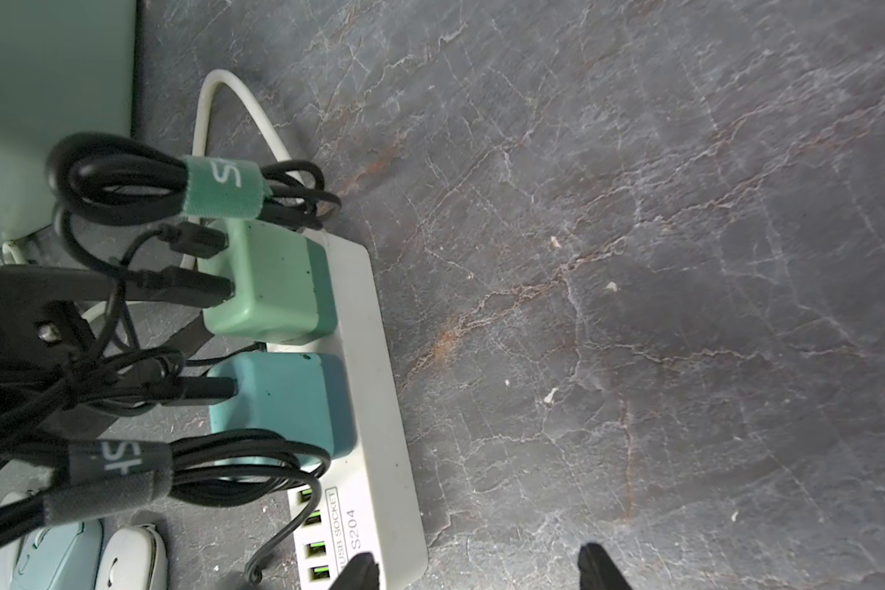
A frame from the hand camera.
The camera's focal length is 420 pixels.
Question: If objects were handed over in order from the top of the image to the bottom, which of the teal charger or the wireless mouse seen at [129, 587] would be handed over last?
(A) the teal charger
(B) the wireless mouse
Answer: (B)

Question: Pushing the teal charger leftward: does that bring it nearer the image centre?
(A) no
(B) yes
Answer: (A)

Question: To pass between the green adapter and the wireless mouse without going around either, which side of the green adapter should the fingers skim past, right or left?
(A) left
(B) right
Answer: (A)

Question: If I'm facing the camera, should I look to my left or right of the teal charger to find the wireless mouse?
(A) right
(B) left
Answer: (A)

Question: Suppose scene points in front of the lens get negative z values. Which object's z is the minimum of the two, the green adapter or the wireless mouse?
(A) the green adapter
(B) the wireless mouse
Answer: (B)

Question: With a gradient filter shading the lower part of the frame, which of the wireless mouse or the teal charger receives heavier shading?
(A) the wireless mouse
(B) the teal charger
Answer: (A)

